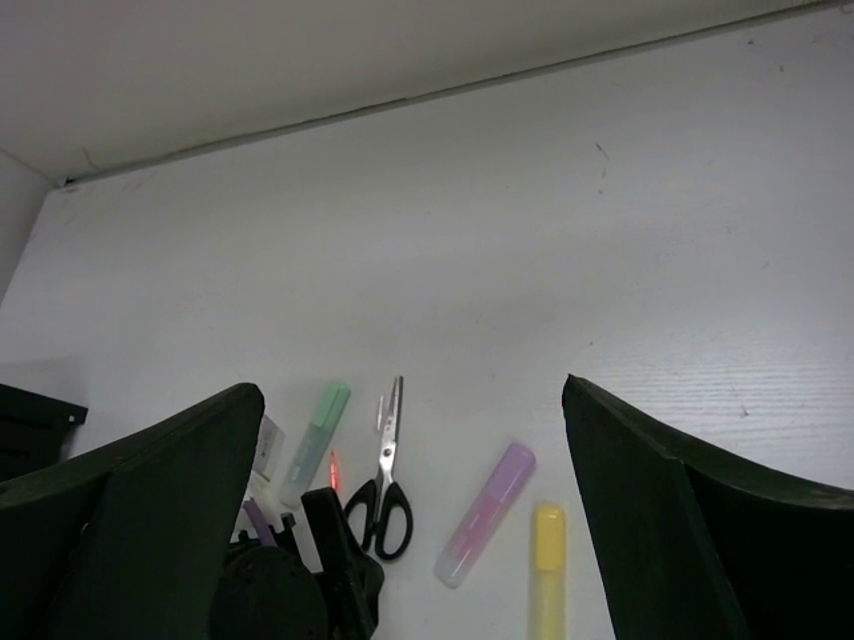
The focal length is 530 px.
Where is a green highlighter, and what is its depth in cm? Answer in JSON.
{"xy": [336, 394], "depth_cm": 49.2}
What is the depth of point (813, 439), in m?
0.36
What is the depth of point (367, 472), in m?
0.46
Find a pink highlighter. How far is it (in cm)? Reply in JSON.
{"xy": [509, 479], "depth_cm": 40.8}
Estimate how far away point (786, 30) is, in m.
0.50
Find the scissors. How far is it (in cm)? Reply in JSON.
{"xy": [380, 494], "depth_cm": 44.7}
